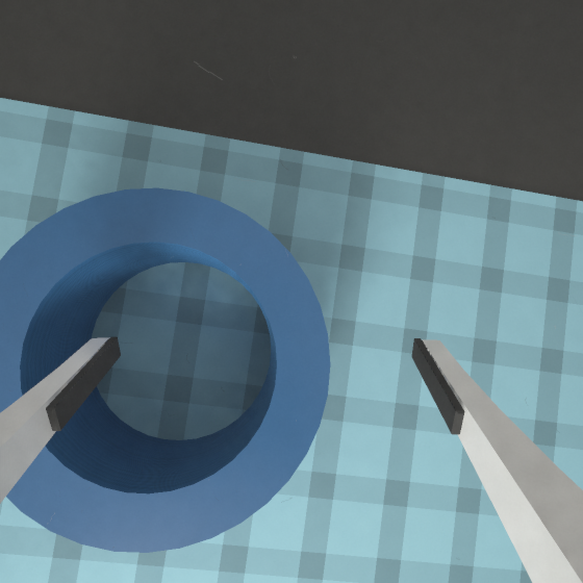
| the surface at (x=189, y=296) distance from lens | 0.166 m |
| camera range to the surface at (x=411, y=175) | 0.178 m |
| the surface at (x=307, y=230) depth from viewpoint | 0.172 m |
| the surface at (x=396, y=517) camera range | 0.169 m |
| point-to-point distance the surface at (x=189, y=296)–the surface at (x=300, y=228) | 0.057 m |
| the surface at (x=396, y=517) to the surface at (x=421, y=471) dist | 0.023 m |
